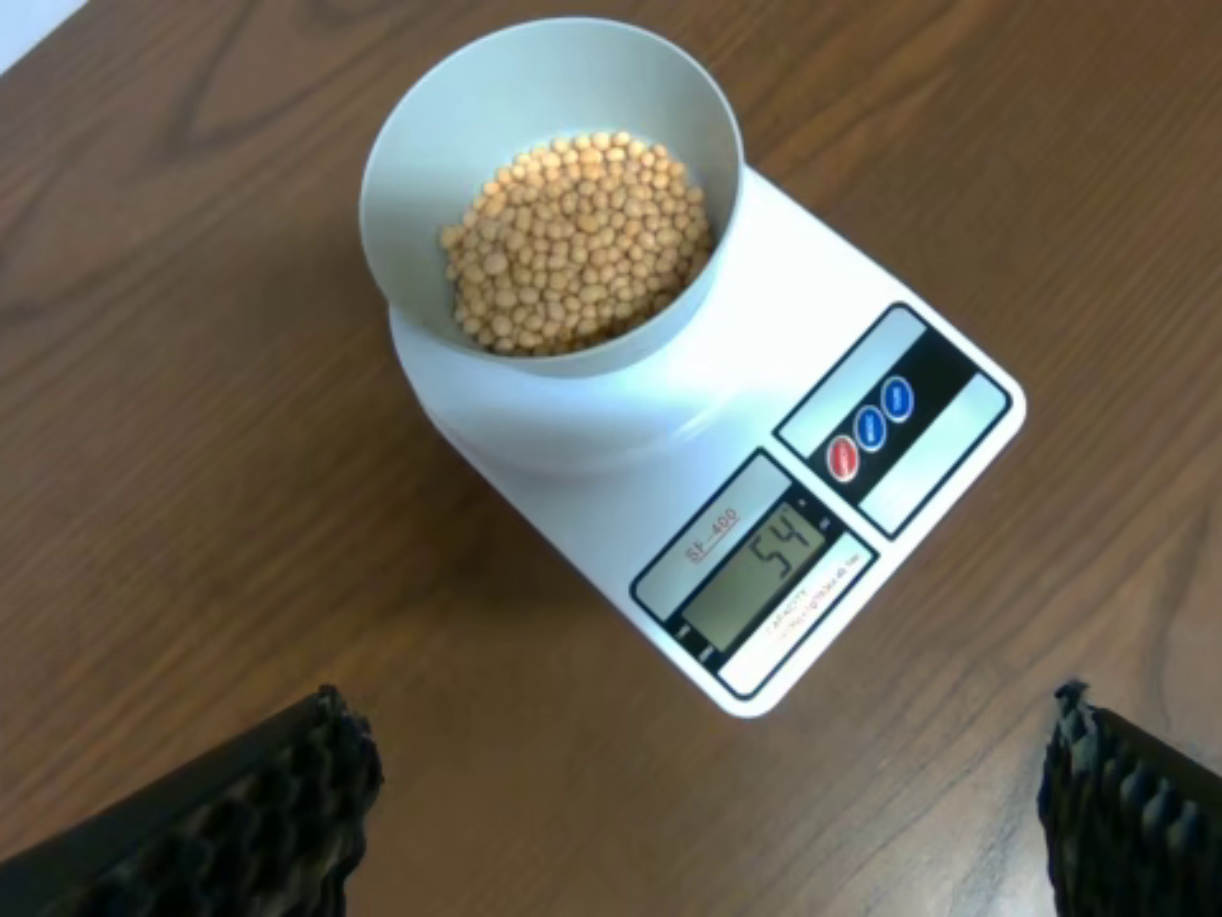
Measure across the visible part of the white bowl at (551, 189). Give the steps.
Physical span ≈ 11.8 cm
Edges: (371, 146), (727, 235)
Apparent span = √((727 − 371)² + (235 − 146)²) = 367 px
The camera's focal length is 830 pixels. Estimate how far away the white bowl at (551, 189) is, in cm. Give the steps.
Depth = focal length × physical span ÷ apparent span = 830 × 11.8 ÷ 367 = 26.7 cm
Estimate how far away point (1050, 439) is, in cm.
30.0
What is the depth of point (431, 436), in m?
0.324
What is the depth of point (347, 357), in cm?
33.7
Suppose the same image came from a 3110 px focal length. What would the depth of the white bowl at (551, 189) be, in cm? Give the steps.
Depth = focal length × physical span ÷ apparent span = 3110 × 11.8 ÷ 367 = 100.0 cm
